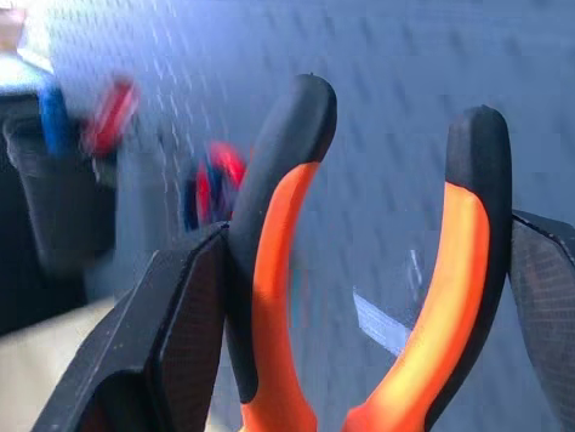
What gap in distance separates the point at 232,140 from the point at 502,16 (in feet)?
0.63

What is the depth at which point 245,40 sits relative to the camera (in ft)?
0.91

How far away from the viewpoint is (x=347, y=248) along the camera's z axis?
9.82 inches

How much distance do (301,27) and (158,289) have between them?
0.651 feet

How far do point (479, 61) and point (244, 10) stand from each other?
0.15m

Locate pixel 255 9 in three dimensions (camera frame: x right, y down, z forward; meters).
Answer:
(-0.018, -0.116, 0.263)

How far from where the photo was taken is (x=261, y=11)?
26.0 centimetres

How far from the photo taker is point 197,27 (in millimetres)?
314

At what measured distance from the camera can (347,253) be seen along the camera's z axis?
0.25 m

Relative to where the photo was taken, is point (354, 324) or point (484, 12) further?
point (354, 324)

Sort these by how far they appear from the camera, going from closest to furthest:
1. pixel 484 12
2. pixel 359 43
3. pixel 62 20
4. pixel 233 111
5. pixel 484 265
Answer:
pixel 484 265 < pixel 484 12 < pixel 359 43 < pixel 233 111 < pixel 62 20

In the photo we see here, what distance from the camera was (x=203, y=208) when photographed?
0.32m

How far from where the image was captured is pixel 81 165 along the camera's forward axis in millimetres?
354

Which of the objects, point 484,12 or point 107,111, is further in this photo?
point 107,111

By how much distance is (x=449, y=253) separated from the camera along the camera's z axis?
9.0cm

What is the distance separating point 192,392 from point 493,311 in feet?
0.19

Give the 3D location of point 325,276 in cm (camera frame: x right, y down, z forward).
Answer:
(2.2, 3.4, 26.9)

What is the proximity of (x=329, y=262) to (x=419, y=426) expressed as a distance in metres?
0.18

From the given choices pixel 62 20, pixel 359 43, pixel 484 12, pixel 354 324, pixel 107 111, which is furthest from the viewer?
pixel 62 20

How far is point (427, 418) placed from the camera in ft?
0.28

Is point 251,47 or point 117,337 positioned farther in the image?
point 251,47

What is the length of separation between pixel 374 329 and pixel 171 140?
8.78 inches

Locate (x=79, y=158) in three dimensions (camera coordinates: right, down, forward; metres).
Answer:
(-0.157, -0.044, 0.370)
